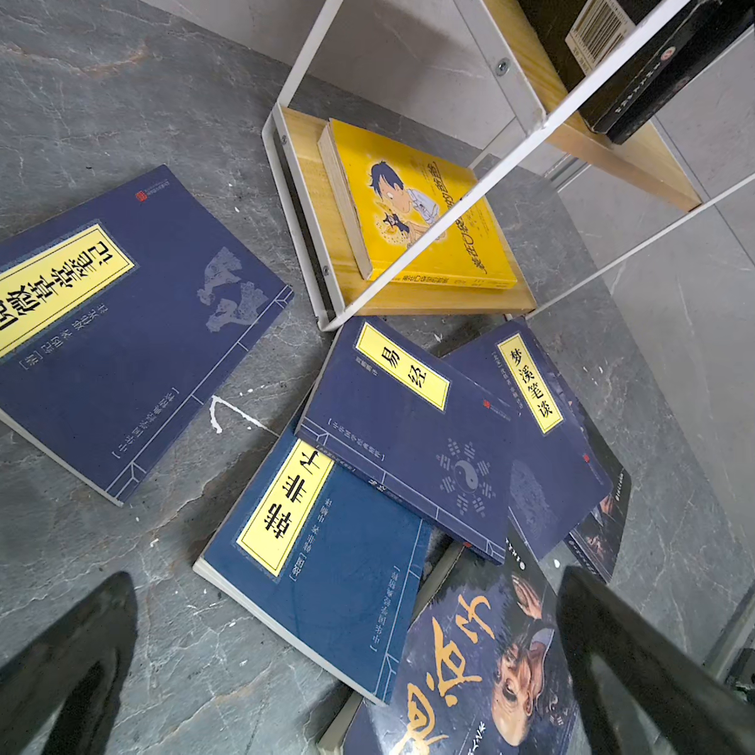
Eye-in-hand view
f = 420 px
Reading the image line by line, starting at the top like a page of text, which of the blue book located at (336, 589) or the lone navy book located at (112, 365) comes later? the blue book
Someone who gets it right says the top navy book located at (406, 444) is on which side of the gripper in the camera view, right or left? right
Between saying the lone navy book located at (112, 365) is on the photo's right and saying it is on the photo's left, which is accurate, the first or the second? the second
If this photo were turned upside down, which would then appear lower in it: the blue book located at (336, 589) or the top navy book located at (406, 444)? the top navy book
